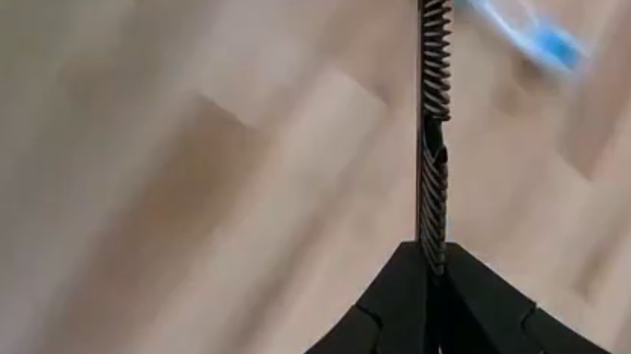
distance camera the surface at <276, 247>
A. 24.3 centimetres
B. 34.7 centimetres
A
what is distance of the surface at <254, 43> to the camera
A. 23.3 centimetres
B. 44.6 centimetres
A
What distance separates the surface at <379, 327> from the camera?
A. 6.7 centimetres
B. 3.1 centimetres
A
What's the depth of the surface at <592, 189> in this frame?
A. 49.3 centimetres
B. 29.3 centimetres
C. 17.4 centimetres
D. 10.4 centimetres
B
